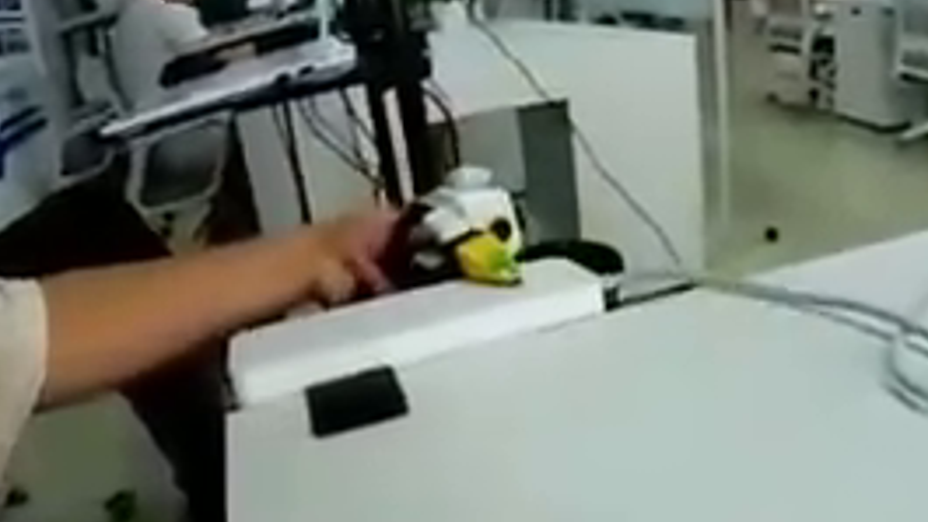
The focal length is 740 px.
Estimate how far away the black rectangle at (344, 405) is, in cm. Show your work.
Physical span ~ 5.0 cm
Edges: (308, 416), (402, 388)
Apparent span = sqrt((402 - 308)**2 + (416 - 388)**2) = 98 px
Distance from the camera = focal length * physical span / apparent span = 740 * 5.0 / 98 = 37.8 cm
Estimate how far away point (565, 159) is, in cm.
184.8
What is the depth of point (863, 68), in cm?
340.4
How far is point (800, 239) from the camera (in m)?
2.300
